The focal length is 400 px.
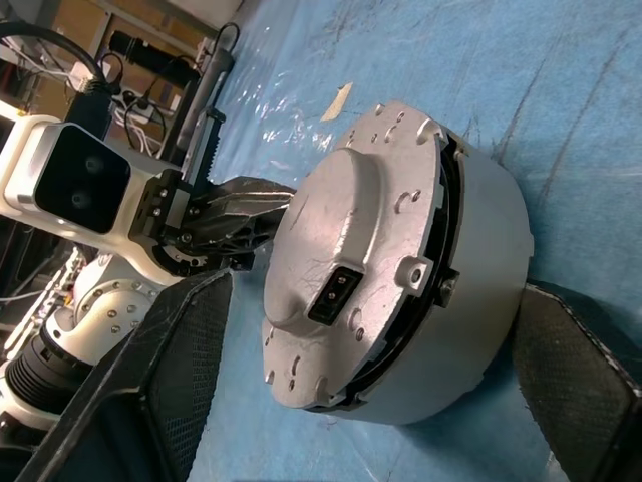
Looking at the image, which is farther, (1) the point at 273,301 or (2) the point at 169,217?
(2) the point at 169,217

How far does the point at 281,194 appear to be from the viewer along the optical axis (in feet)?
0.502

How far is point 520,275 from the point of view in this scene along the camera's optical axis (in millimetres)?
88

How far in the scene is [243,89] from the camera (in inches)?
20.97

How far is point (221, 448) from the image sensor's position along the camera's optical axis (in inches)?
9.05

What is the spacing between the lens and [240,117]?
1.626 ft

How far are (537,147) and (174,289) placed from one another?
107 mm

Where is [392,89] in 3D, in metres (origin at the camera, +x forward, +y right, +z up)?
(0.198, 0.038, 0.076)

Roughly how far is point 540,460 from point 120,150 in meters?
0.203

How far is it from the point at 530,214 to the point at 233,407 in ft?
0.638

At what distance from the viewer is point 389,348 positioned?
0.279ft

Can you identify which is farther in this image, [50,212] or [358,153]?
[50,212]

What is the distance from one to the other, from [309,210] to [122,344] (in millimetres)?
65

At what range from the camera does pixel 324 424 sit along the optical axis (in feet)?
0.504

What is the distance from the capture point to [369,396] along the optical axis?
92mm

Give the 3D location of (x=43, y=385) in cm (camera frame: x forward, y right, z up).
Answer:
(25.3, -17.6, -9.3)

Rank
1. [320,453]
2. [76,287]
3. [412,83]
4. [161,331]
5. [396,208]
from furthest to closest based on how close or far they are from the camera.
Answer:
[76,287]
[412,83]
[320,453]
[396,208]
[161,331]

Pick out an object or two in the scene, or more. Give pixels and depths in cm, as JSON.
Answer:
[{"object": "silver housing", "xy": [470, 291], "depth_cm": 8.4}]
